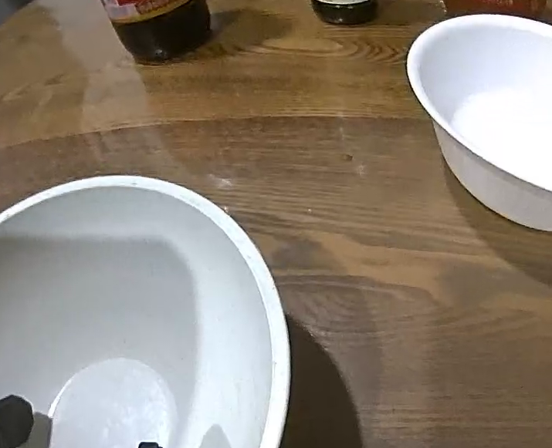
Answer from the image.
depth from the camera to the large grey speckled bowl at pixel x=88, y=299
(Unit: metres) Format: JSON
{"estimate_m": 0.168}
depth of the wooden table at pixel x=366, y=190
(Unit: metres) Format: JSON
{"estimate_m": 0.206}
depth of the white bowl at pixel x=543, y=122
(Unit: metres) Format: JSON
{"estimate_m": 0.208}
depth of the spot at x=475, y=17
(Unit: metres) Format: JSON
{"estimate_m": 0.199}
